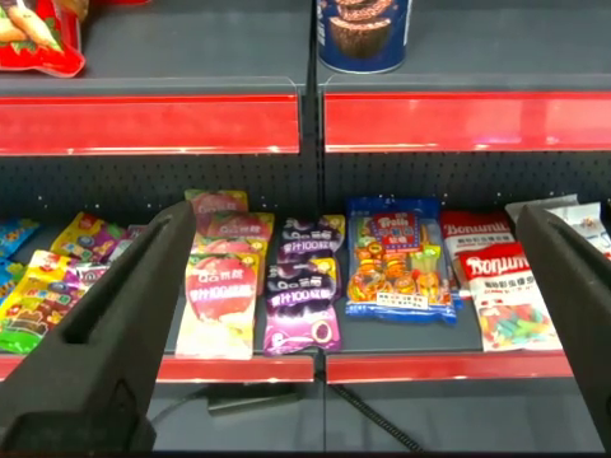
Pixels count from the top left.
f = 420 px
Prompt: Estimate the distance from the camera to the spot at column 303, row 19.
Response: roughly 37.0 cm

Prompt: Estimate the camera's range to the spot at column 238, row 319.
Response: roughly 61.2 cm

Prompt: Looking at this photo, what's the depth of the spot at column 410, row 299?
Response: roughly 60.6 cm

Prompt: The spot at column 38, row 73 is how far from the camera?
Response: roughly 32.0 cm

Prompt: Which is further into the scene, the spot at column 79, row 148 or the spot at column 201, row 159?
Response: the spot at column 201, row 159

